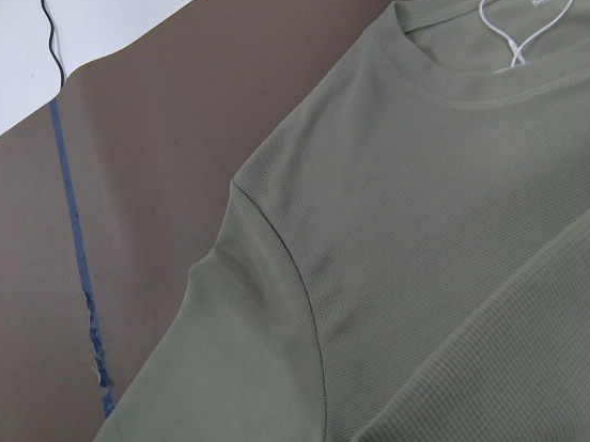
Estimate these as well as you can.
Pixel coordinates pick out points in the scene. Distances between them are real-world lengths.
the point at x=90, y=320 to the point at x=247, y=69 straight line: 242 mm
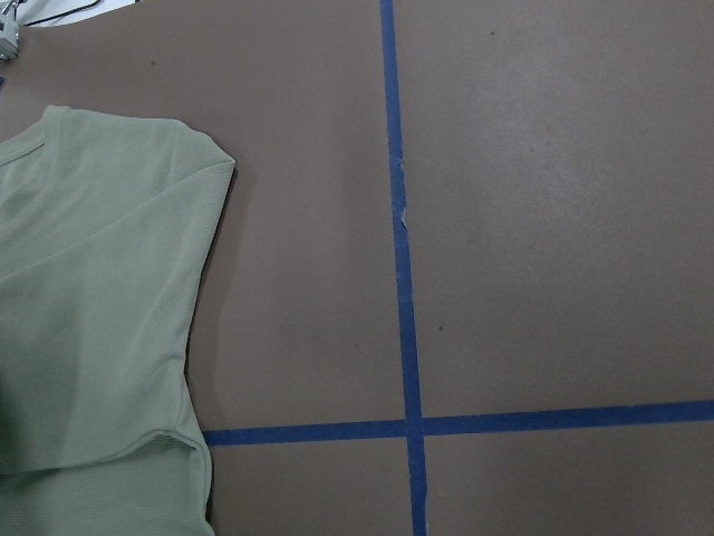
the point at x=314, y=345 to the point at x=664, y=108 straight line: 266 mm
